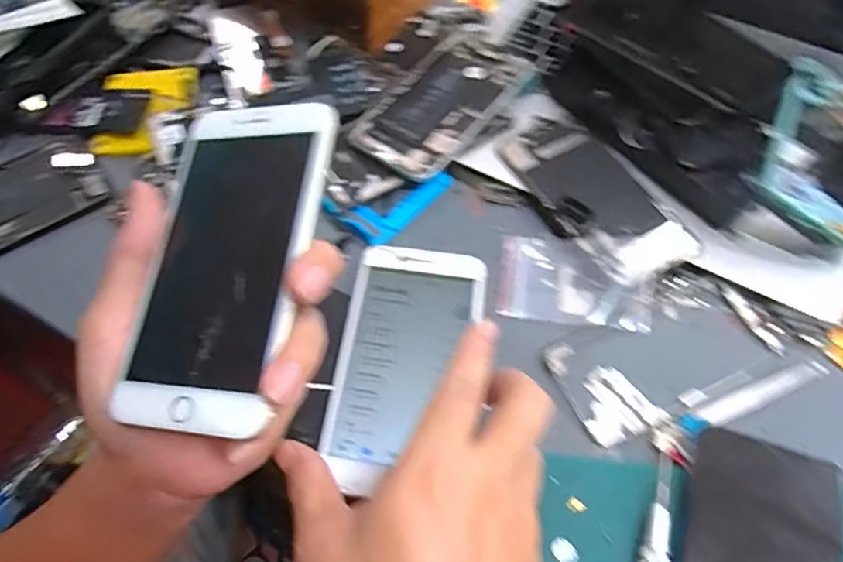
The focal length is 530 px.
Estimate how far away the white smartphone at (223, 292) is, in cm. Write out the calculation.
Edge pixels: (264, 107), (185, 433)
Real span across the view: about 14.7 cm
Span in pixels = sqrt((264 - 185)^2 + (433 - 107)^2) = 335 px
Distance = focal length * real span / span in pixels = 530 * 14.7 / 335 = 23.3 cm
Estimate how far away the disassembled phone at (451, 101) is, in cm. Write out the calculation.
Edge pixels: (379, 162), (510, 53)
Real span across the view: about 13.1 cm
Span in pixels = sqrt((510 - 379)^2 + (162 - 53)^2) = 170 px
Distance = focal length * real span / span in pixels = 530 * 13.1 / 170 = 40.8 cm
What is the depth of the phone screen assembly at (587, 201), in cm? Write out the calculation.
Edge pixels: (526, 129), (665, 270)
Real span across the view: about 13.9 cm
Span in pixels = sqrt((665 - 526)^2 + (270 - 129)^2) = 198 px
Distance = focal length * real span / span in pixels = 530 * 13.9 / 198 = 37.2 cm
